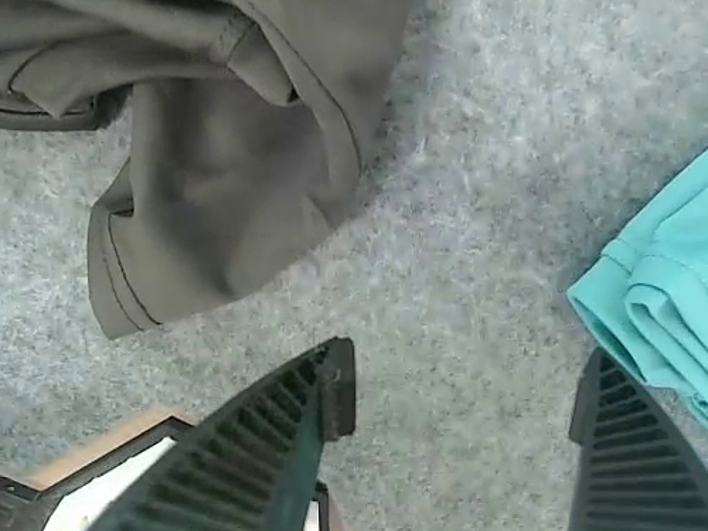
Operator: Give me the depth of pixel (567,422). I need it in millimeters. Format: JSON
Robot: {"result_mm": 255}
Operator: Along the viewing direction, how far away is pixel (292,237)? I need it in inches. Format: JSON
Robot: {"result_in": 9.0}
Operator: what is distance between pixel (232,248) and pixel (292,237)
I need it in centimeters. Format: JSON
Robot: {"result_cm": 2.1}
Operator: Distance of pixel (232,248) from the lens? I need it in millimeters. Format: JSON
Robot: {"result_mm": 229}
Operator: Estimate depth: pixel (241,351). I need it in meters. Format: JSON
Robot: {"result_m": 0.242}
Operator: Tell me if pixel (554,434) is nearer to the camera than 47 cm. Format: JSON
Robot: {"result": true}
